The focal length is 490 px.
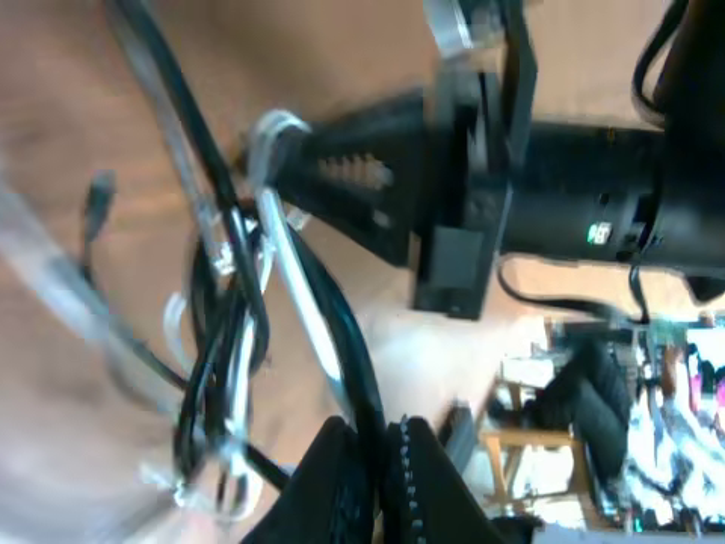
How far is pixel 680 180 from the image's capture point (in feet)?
0.557

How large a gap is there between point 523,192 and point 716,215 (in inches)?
2.72

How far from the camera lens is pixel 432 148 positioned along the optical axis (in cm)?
16.9

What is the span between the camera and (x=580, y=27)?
704 millimetres

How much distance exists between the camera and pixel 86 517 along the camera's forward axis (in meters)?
0.283

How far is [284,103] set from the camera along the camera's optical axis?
1.457ft

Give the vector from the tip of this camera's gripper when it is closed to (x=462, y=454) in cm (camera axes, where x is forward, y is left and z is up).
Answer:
(54.3, -13.0, -20.5)

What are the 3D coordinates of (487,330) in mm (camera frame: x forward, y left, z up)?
(799, -205, -95)

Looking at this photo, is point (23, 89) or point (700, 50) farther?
point (23, 89)

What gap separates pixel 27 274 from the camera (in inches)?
10.62

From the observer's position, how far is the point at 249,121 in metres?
0.408

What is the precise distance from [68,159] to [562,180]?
27.2 cm

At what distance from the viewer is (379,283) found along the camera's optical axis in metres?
0.546

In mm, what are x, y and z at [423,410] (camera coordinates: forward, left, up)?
(606, -76, -171)

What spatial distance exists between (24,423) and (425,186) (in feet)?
0.806

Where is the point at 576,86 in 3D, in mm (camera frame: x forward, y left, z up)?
(746, -331, 287)

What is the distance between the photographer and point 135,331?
316 mm

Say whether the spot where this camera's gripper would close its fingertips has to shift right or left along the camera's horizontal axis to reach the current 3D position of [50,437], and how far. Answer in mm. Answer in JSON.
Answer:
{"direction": "left", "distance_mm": 173}

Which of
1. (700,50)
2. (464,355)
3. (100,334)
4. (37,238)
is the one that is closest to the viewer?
(700,50)

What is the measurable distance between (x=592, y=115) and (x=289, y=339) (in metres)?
0.615

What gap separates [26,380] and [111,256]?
8.3cm

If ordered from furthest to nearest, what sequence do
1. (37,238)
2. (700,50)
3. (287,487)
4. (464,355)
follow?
(464,355)
(37,238)
(700,50)
(287,487)

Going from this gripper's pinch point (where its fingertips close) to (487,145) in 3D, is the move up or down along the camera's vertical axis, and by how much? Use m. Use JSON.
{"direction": "up", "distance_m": 0.076}

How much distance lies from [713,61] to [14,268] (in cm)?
32.2

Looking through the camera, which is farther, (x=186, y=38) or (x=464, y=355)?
(x=464, y=355)

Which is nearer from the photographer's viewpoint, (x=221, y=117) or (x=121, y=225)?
(x=121, y=225)

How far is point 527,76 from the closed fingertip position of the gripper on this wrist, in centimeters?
12.2
